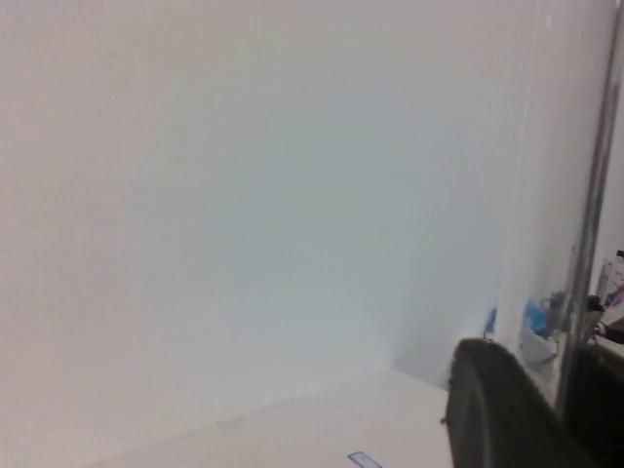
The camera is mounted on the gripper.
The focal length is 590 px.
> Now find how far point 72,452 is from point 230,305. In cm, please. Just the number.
18.6
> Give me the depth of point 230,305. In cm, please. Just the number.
58.7
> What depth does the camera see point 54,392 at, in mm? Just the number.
483
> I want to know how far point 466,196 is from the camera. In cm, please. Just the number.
84.5
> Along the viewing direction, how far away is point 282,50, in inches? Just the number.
21.6
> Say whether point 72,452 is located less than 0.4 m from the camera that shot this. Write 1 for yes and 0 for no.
0
